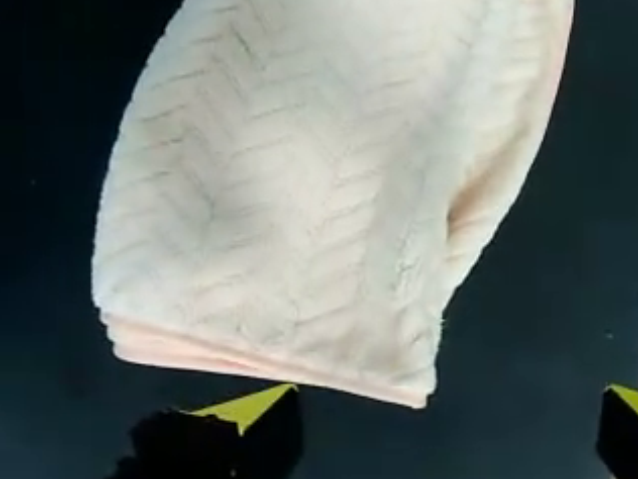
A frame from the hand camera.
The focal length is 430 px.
For this image, is the camera closer to the towel seen at [336, 96] or not, when compared with pixel [614, 366]?
yep
For this image, is the camera closer to pixel [146, 342] or not, when compared with pixel [495, 298]?
yep
Guess how far pixel [366, 417] is from the lens. Report lengths in mm. Roughly is fine. Answer in a sentence.
That's 241 millimeters.
How far away from the viewer does pixel [554, 96] sit? Report lengths in mm. Roughly is fine. Tell me briefly.
234 millimeters or so.
